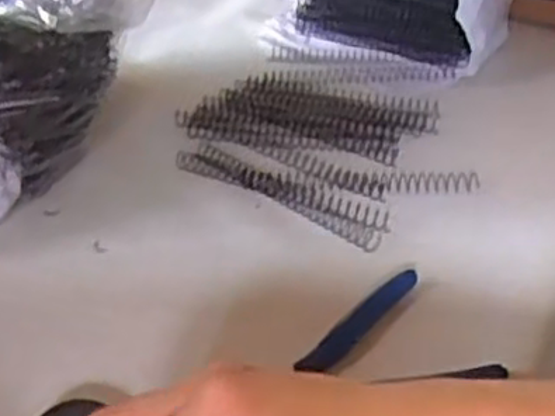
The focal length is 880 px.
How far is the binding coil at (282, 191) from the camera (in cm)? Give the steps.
Opposite edges: (182, 149), (381, 239)
True span ≈ 13.9 cm
Span in pixels = √((381 - 182)² + (239 - 149)²) = 218 px
Distance = focal length · true span / span in pixels = 880 · 13.9 / 218 = 56.1 cm
